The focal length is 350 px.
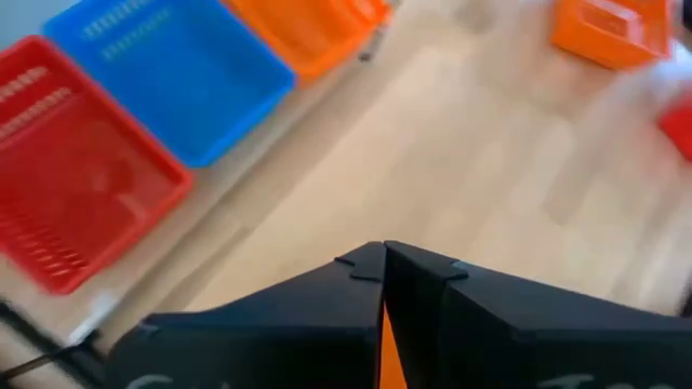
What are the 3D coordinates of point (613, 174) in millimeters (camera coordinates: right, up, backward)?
(379, 32, -496)

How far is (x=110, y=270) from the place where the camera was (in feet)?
0.937

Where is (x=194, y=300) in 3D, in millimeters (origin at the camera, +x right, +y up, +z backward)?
(-145, -97, -326)

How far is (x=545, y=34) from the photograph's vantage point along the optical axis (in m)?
0.515

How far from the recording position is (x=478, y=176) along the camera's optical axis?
1.421 ft

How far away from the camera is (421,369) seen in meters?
0.074

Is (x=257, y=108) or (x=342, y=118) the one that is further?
(x=342, y=118)

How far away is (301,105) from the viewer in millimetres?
353

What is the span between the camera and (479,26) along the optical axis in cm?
48.1

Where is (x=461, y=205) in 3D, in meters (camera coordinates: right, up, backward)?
(0.134, -0.010, -0.419)

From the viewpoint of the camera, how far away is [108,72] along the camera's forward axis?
295 millimetres

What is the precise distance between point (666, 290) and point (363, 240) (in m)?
0.442

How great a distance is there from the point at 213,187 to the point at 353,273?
0.927ft

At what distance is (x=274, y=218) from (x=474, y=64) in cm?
33.2

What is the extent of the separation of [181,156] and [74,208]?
0.313 feet

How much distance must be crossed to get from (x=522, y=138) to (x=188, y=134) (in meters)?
0.404

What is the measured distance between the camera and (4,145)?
28.2 centimetres

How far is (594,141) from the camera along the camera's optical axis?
49.8 cm

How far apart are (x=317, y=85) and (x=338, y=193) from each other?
0.378ft

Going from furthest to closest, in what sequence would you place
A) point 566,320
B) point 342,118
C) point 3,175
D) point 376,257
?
1. point 342,118
2. point 3,175
3. point 376,257
4. point 566,320

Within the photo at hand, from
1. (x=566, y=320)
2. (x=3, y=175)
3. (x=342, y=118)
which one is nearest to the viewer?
(x=566, y=320)

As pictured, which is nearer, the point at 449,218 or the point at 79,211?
the point at 79,211
